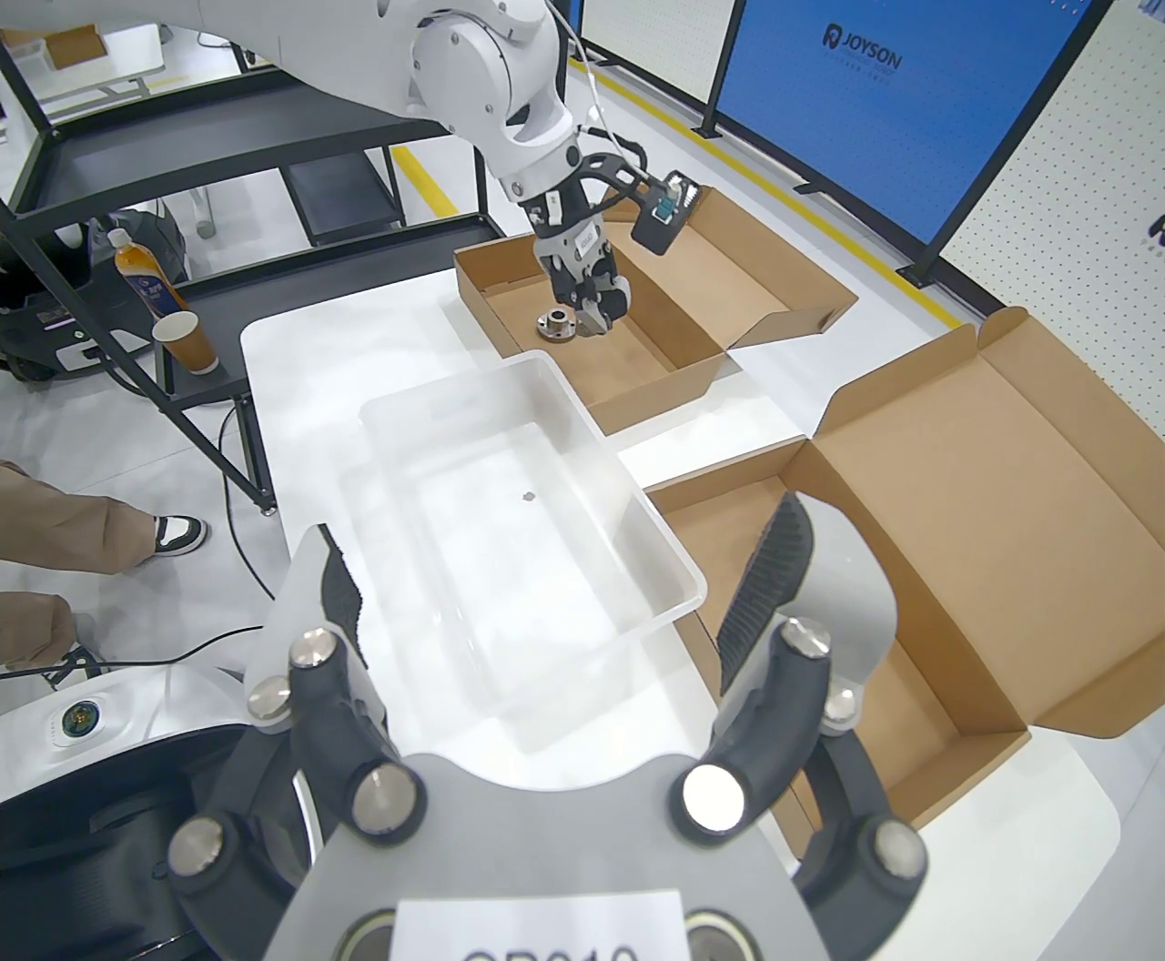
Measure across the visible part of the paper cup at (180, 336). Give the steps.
Actual size ≈ 11.1 cm
Edges: (169, 315), (200, 374)
Size in pixels = √((200 - 169)² + (374 - 315)²) = 67 px
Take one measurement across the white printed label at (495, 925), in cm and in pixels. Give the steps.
Actual size ≈ 3.2 cm
Edges: (394, 925), (683, 925)
Size in pixels = 683 - 394 = 289 px
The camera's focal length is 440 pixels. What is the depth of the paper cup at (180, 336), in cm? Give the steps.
Depth = focal length × actual size / size in pixels = 440 × 11.1 / 67 = 72.9 cm
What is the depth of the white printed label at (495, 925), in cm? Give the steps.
Depth = focal length × actual size / size in pixels = 440 × 3.2 / 289 = 4.9 cm
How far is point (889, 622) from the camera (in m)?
0.08
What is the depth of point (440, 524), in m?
0.45
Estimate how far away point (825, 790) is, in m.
0.07
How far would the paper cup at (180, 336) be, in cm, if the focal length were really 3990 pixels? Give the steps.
Depth = focal length × actual size / size in pixels = 3990 × 11.1 / 67 = 661.0 cm
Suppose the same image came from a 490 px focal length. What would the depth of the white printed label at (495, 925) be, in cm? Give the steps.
Depth = focal length × actual size / size in pixels = 490 × 3.2 / 289 = 5.4 cm
